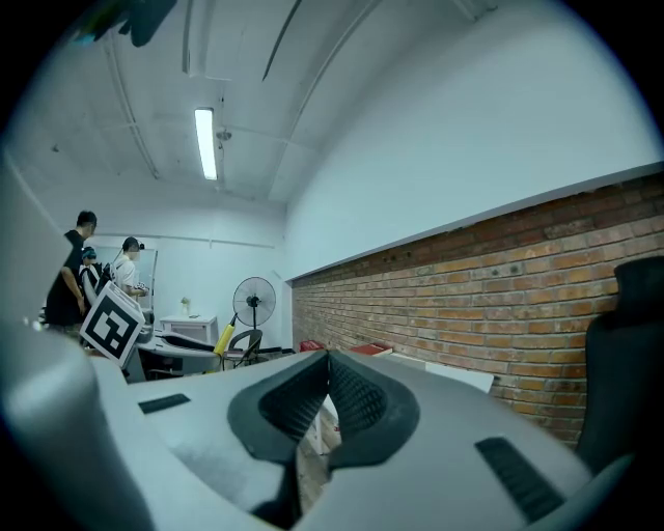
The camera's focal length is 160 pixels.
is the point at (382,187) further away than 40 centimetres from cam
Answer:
yes
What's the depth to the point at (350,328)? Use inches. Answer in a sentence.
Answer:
From the lens, the point at (350,328) is about 51.4 inches away.
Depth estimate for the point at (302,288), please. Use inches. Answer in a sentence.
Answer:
The point at (302,288) is at a depth of 93.6 inches.
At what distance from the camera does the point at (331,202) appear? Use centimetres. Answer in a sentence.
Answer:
The point at (331,202) sits 147.9 centimetres from the camera.
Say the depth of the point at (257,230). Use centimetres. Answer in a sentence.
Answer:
The depth of the point at (257,230) is 282.8 centimetres.
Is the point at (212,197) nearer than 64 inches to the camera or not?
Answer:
no
